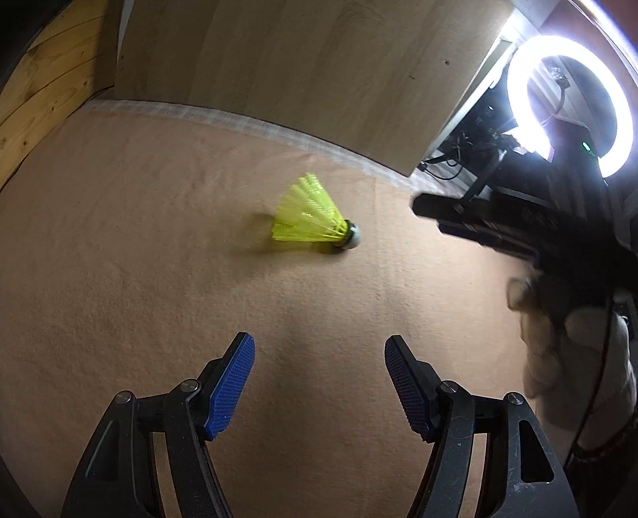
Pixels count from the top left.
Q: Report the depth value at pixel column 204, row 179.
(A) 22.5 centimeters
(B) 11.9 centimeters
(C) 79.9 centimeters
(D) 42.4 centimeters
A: (A) 22.5 centimeters
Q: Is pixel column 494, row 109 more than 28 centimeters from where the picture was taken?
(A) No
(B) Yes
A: (B) Yes
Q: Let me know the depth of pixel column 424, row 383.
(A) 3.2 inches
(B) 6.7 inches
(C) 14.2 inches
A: (A) 3.2 inches
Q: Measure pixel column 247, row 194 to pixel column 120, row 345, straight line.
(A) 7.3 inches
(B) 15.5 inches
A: (A) 7.3 inches
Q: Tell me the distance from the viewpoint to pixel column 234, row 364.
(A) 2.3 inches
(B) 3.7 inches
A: (B) 3.7 inches
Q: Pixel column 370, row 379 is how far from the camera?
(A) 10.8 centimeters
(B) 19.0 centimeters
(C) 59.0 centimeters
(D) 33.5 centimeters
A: (B) 19.0 centimeters
